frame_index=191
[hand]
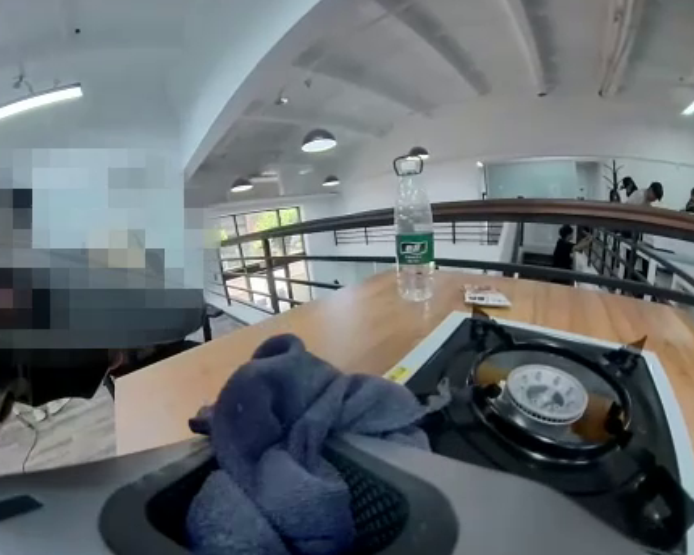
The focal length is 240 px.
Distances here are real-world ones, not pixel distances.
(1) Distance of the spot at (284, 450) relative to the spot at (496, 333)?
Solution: ~0.24 meters
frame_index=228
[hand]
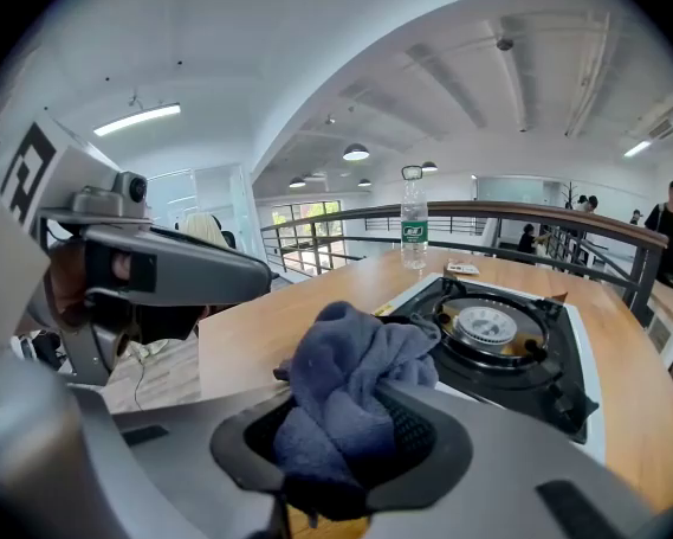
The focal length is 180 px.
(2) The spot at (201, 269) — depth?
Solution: ~0.08 meters
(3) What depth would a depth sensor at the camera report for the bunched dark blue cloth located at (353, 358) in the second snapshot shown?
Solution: ~0.09 meters
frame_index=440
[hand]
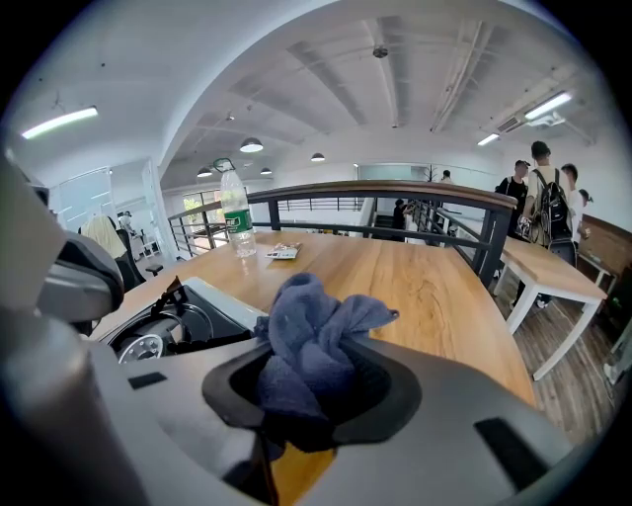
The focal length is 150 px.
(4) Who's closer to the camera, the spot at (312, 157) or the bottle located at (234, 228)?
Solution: The bottle located at (234, 228)
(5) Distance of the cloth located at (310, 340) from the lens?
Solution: ~0.08 meters
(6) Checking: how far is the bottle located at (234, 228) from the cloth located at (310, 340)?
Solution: ~0.48 meters
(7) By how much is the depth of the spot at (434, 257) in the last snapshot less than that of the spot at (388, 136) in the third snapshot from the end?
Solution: 5.35 meters
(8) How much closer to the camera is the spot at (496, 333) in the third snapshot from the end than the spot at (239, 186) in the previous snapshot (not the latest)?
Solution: 2.94 meters
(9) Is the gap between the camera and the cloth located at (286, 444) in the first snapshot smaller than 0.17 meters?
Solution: Yes
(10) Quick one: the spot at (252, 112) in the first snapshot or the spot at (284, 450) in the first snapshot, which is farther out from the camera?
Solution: The spot at (252, 112) in the first snapshot
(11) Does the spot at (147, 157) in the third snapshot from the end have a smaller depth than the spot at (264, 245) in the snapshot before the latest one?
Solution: Yes
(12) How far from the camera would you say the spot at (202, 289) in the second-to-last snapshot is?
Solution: ~0.08 meters
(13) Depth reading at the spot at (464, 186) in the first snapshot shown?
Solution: ~5.26 meters
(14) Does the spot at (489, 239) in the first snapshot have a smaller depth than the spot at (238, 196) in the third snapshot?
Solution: No
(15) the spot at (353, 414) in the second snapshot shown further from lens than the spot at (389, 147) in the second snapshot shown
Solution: No
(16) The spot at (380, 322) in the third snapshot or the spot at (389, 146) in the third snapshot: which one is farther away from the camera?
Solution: The spot at (389, 146) in the third snapshot
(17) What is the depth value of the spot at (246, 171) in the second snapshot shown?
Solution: ~3.05 meters
